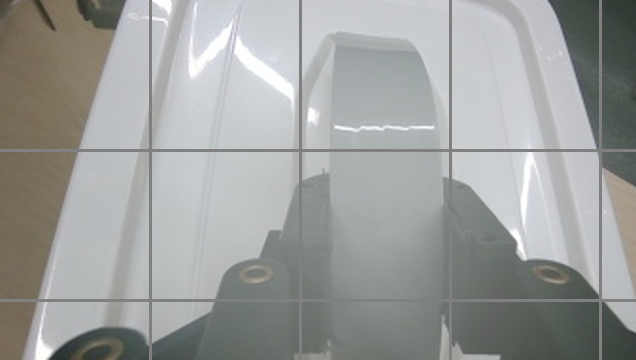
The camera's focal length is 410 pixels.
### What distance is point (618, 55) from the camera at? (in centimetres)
147.5cm or so.

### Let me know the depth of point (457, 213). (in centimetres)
Roughly 8.8cm from the viewpoint.

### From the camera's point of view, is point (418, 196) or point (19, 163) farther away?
I think point (19, 163).

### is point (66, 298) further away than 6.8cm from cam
Yes

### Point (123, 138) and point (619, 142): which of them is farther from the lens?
I'd go with point (619, 142).

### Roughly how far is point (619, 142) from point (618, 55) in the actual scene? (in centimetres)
~43.5cm

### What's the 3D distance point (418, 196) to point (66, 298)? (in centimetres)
About 8.9cm.

